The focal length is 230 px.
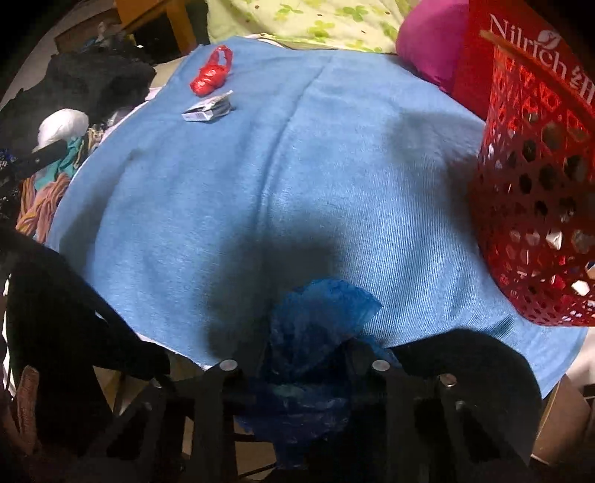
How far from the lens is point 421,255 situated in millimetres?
132

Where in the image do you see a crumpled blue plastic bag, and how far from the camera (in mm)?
(316,327), 96 mm

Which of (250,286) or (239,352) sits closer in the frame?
(239,352)

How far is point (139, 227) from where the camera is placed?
0.173 meters

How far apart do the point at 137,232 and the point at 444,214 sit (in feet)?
0.844

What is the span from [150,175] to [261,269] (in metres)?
0.196

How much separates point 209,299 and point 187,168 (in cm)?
14.8

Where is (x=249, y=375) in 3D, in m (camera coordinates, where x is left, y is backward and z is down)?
(0.019, -0.075, 0.042)

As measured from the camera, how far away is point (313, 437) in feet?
0.255

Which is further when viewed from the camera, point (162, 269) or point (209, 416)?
point (162, 269)

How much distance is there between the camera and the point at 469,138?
18.6 cm

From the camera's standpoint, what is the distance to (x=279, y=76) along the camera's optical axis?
30.6cm

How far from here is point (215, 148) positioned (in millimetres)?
209

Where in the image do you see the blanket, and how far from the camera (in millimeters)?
(305, 178), 168 millimeters

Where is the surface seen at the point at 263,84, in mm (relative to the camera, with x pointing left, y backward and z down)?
(64, -295, -299)

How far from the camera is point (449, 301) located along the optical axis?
0.118 meters

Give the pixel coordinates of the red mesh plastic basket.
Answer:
(536,208)

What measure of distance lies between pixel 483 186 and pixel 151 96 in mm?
880

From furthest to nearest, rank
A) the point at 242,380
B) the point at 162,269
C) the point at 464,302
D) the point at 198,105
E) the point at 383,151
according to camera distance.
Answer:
the point at 198,105, the point at 383,151, the point at 162,269, the point at 464,302, the point at 242,380

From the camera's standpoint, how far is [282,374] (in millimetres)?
94
